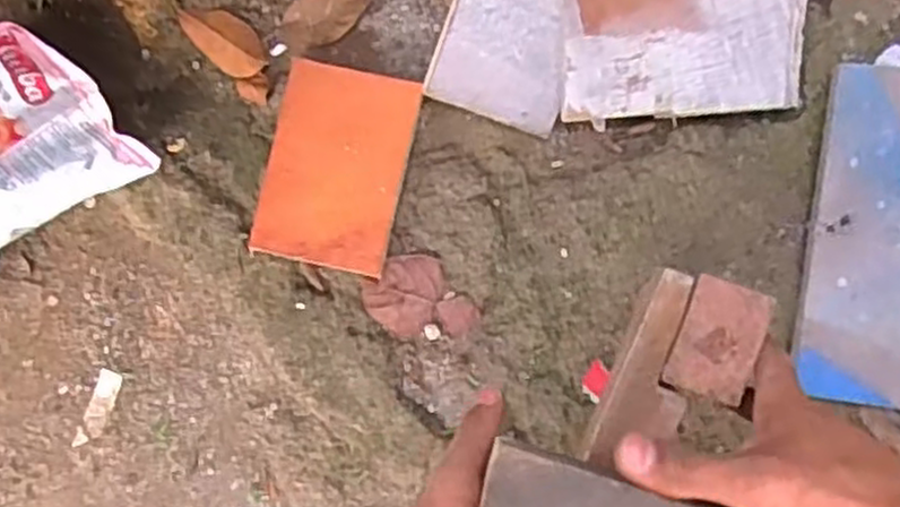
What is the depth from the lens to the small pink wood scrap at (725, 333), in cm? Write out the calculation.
Opposite edges: (740, 284), (701, 396)
Physical size parallel to the image plane ≈ 6.1 cm
Size in pixels = √((740 − 701)² + (396 − 284)²) = 119 px
Focal length ≈ 860 px
Depth = focal length × physical size ÷ size in pixels = 860 × 6.1 ÷ 119 = 44.1 cm
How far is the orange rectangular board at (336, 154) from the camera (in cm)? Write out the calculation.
Opposite edges: (359, 71), (312, 265)
Physical size parallel to the image plane ≈ 16.5 cm
Size in pixels = √((359 − 312)² + (265 − 71)²) = 200 px
Depth = focal length × physical size ÷ size in pixels = 860 × 16.5 ÷ 200 = 71.0 cm
